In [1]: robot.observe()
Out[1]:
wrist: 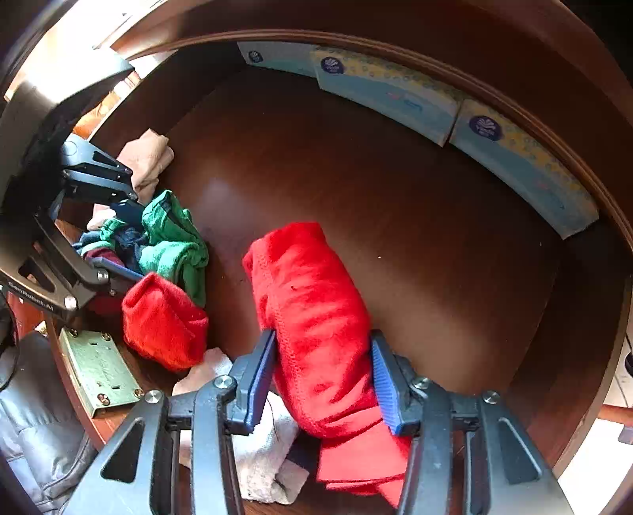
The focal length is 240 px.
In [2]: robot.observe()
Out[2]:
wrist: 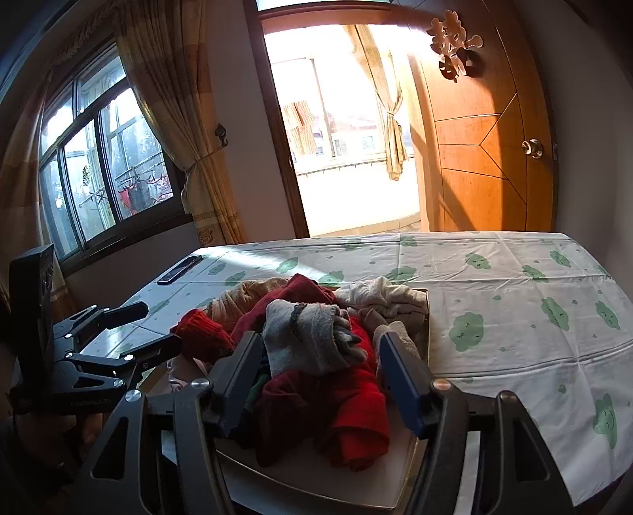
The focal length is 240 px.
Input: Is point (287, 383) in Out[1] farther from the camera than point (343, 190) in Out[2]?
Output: No.
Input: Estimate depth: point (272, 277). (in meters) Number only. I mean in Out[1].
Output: 0.106
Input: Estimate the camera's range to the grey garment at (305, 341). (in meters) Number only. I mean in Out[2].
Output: 0.182
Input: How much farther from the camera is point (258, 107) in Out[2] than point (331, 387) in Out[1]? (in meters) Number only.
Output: 0.879
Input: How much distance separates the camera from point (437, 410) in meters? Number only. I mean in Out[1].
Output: 0.060
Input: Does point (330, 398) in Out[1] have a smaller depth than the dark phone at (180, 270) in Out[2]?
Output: Yes.
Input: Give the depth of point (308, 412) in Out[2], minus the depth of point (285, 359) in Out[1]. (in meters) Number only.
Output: 0.051
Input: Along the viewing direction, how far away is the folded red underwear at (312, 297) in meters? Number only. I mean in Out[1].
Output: 0.100
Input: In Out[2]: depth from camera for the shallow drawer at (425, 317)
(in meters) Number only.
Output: 0.250
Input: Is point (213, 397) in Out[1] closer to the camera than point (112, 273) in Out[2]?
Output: Yes.
